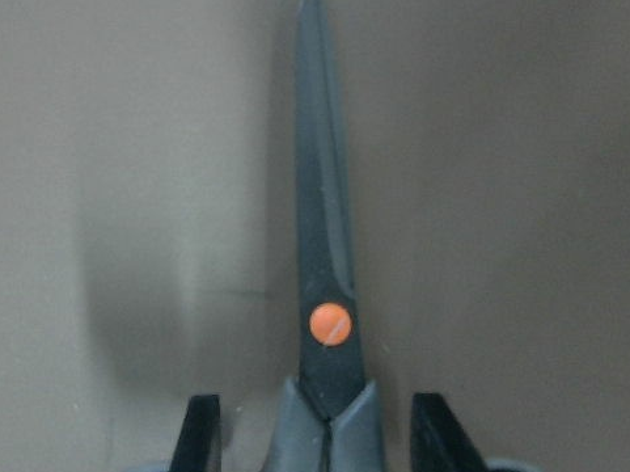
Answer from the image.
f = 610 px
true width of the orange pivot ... 10 mm
